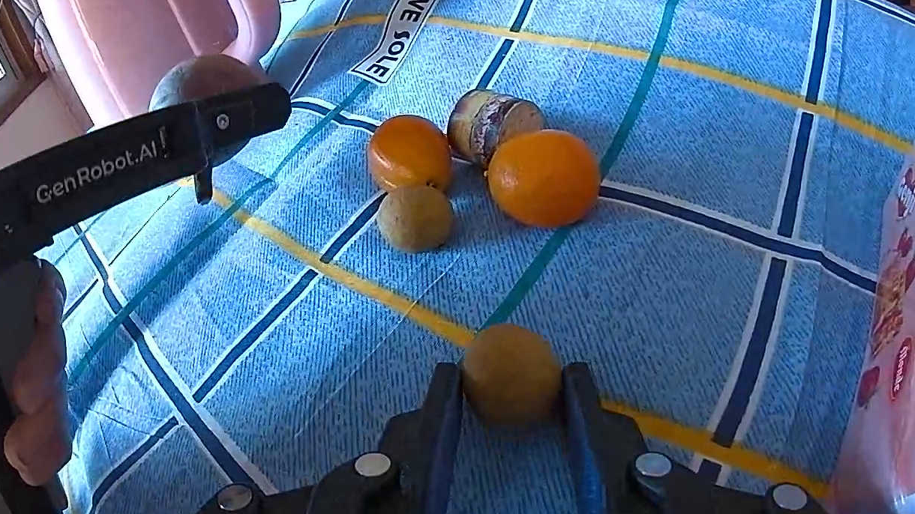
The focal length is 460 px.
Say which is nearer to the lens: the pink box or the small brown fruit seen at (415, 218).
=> pink box
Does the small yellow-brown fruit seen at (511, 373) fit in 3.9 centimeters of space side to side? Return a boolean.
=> true
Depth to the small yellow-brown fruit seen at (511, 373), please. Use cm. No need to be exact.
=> 11
